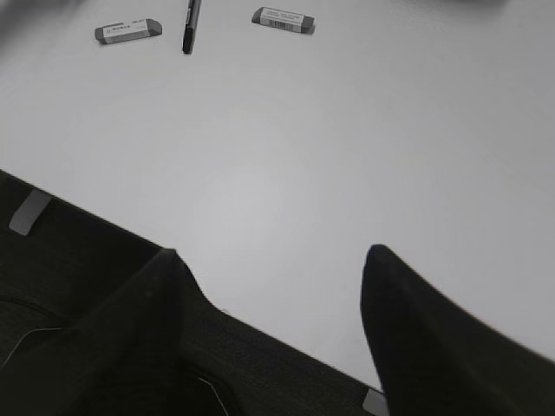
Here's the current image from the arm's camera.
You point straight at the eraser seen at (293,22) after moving 1.0 in to the right and 2.0 in up.
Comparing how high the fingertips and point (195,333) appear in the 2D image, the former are higher.
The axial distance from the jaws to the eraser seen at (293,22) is 14.4 in.
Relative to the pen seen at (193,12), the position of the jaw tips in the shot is lower.
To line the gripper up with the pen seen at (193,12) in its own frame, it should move 3.0 in to the left and 2.3 in up.
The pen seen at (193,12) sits 15.6 in from the gripper's fingertips.
